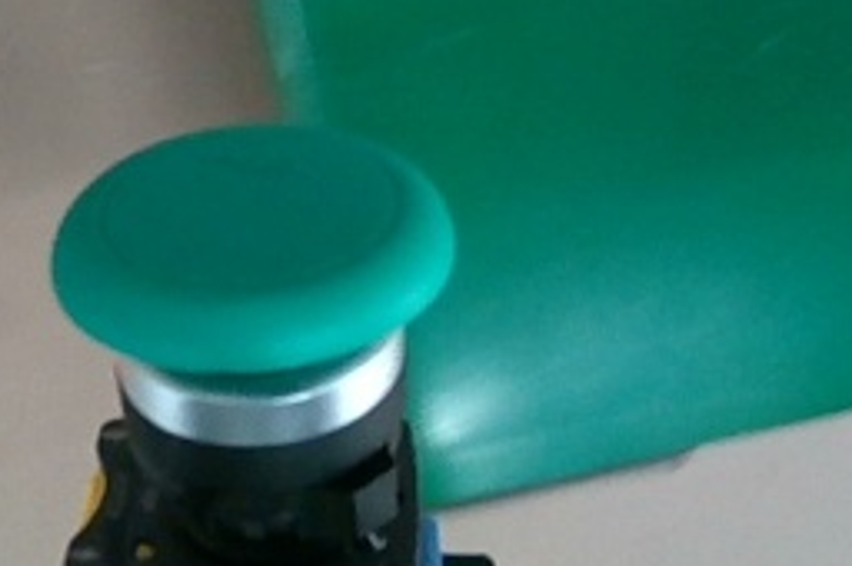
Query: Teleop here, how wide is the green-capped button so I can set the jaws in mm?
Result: about 39 millimetres
